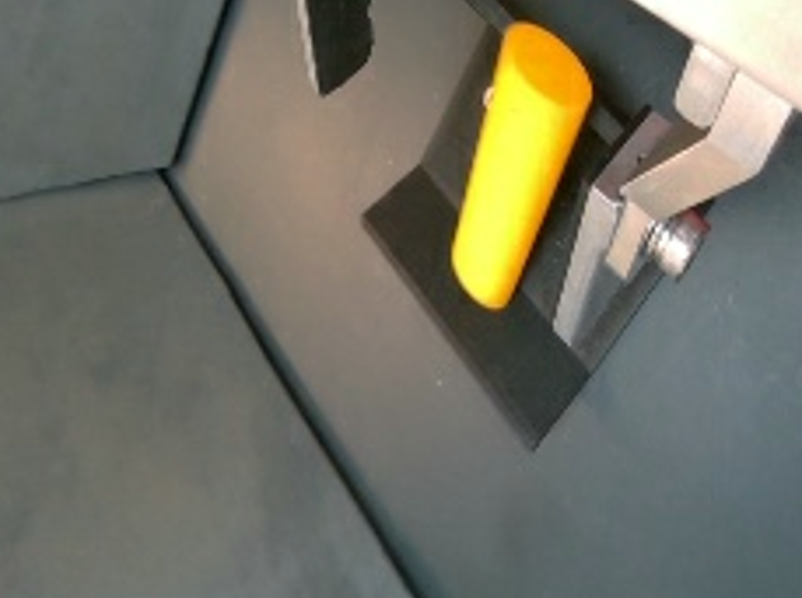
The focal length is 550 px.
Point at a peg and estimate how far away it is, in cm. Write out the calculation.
Location: (520, 162)
Opposite edges: (475, 157), (557, 178)
Size in the image = sqrt((557 - 475)**2 + (178 - 157)**2) = 85 px
Physical size ~ 3.3 cm
Depth = focal length * physical size / size in the image = 550 * 3.3 / 85 = 21.4 cm
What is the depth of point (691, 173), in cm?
9.8
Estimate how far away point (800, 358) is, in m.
0.215
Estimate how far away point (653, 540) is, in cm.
25.1
